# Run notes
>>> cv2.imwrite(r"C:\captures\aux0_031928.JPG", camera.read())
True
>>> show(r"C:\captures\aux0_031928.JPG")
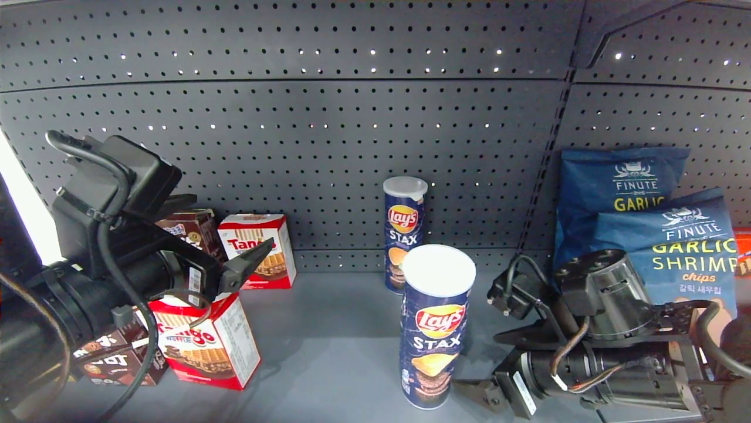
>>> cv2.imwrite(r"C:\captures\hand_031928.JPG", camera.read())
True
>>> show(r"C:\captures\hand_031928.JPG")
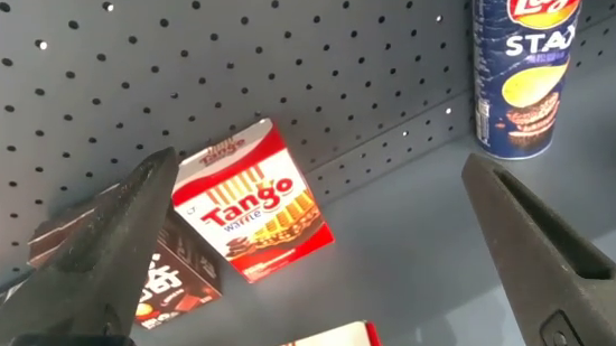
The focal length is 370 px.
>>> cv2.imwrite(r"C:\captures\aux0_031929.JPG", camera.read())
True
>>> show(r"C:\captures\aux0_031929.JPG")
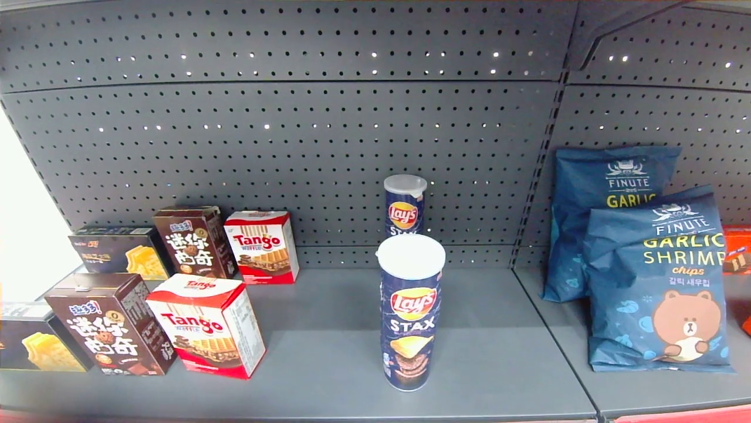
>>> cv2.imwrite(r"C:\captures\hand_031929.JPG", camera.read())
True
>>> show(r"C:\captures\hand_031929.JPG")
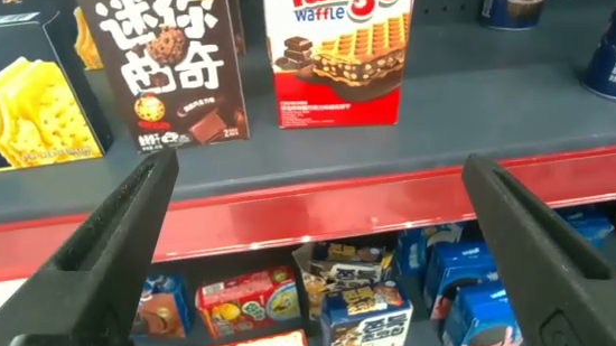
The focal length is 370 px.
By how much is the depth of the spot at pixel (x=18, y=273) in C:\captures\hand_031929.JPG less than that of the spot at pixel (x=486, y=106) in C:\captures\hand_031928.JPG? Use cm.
9.8 centimetres
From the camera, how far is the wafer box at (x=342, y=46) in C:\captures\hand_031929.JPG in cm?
roughly 26.6 centimetres
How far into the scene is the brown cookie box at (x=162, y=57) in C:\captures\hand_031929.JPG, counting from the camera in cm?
roughly 24.3 centimetres
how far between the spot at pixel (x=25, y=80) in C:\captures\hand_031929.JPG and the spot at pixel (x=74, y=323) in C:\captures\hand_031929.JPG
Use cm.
roughly 25.2 centimetres
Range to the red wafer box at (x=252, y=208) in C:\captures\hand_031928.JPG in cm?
roughly 30.5 centimetres
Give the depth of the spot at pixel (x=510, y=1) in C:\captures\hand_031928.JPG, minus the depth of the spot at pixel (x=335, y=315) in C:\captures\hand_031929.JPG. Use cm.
-19.4 centimetres
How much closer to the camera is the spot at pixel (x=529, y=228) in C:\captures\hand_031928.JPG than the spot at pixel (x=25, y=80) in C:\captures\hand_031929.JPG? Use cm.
15.5 centimetres
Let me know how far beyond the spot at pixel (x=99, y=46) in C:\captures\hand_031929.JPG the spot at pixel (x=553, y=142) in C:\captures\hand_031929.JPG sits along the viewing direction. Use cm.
roughly 5.1 centimetres
